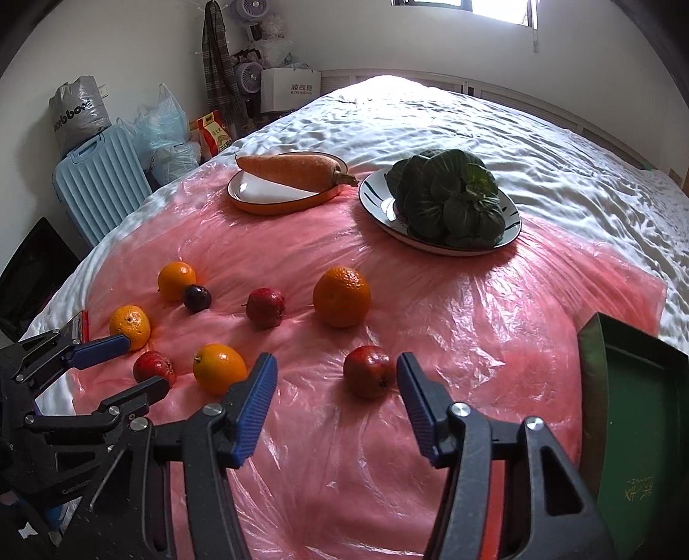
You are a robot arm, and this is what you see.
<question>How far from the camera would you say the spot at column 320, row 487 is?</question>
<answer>11.2 cm.</answer>
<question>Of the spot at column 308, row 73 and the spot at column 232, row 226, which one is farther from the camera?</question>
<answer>The spot at column 308, row 73.</answer>
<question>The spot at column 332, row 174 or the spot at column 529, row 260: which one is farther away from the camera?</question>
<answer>The spot at column 332, row 174.</answer>
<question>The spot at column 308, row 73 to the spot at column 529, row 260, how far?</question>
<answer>198.8 cm.</answer>
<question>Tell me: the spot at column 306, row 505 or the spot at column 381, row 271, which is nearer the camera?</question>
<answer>The spot at column 306, row 505.</answer>
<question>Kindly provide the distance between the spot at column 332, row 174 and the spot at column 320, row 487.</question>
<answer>30.7 cm.</answer>
